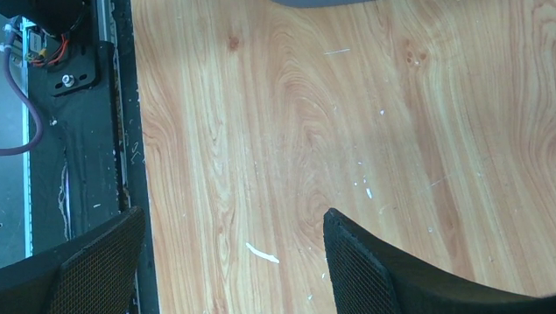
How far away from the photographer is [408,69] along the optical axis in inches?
13.13

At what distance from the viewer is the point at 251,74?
370 mm

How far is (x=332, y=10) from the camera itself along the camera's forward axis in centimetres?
36.2

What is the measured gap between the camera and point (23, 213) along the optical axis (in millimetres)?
408

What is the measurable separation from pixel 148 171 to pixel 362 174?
0.21m

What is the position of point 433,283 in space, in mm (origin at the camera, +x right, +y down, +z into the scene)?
(32, 26, 78)

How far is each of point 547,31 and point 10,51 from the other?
575 mm

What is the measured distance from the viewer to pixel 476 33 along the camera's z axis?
32.5 cm

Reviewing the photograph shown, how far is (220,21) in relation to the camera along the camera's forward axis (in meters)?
0.39

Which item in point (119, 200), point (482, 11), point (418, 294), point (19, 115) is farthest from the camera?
point (19, 115)

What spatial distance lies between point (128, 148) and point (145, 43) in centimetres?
11.9

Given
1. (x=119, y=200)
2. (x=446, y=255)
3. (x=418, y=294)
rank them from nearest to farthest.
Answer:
(x=418, y=294) → (x=446, y=255) → (x=119, y=200)

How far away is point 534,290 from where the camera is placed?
280mm

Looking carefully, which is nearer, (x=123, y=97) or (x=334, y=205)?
(x=334, y=205)

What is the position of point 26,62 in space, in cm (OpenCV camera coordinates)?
(-31.7, -12.0, 45.1)

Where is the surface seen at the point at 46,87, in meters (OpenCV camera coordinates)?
(-0.279, -0.085, 0.432)

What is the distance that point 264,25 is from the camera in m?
0.38

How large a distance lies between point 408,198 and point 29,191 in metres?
0.41

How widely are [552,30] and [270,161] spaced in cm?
24.6

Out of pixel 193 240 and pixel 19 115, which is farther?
pixel 19 115

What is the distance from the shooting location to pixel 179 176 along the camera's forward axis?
1.212 ft

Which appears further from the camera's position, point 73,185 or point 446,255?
point 73,185

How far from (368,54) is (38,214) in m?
0.39
